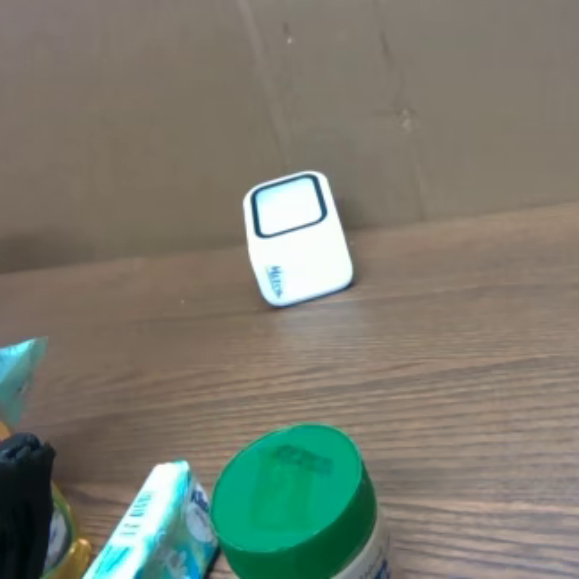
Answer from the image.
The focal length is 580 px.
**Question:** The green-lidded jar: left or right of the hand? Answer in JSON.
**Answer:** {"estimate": "left"}

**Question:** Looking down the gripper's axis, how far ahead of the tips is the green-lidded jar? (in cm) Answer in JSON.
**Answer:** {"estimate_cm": 8.8}

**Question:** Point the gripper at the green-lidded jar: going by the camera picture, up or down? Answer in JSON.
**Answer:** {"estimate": "down"}

